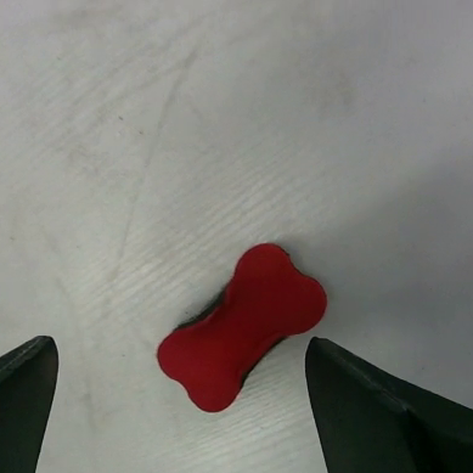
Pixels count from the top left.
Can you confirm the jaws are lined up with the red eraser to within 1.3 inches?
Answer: nope
